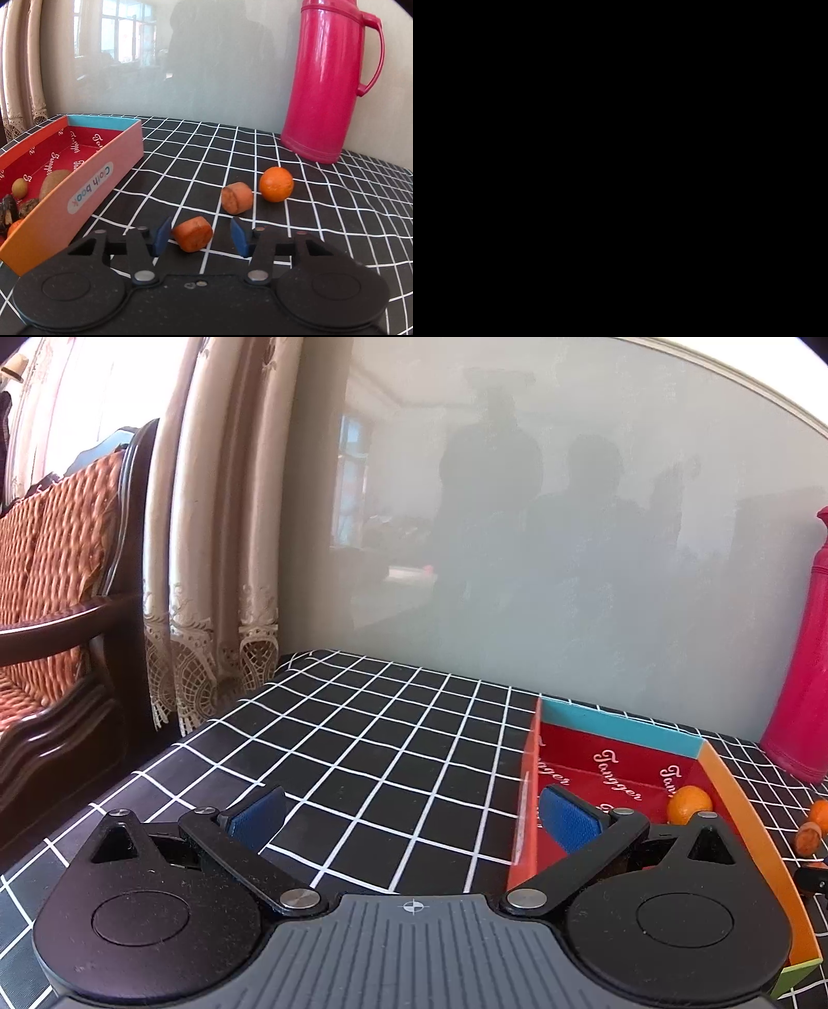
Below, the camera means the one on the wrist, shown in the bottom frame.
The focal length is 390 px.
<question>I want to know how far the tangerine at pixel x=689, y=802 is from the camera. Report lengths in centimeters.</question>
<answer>22.6 centimeters</answer>
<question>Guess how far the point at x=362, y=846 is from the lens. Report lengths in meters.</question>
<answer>0.211 meters</answer>
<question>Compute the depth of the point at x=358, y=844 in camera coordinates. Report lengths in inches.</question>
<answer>8.4 inches</answer>
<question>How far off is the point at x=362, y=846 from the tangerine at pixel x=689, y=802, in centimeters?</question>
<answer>23.4 centimeters</answer>
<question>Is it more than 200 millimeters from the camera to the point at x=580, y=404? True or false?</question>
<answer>True</answer>
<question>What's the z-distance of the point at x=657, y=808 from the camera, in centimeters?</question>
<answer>26.3 centimeters</answer>
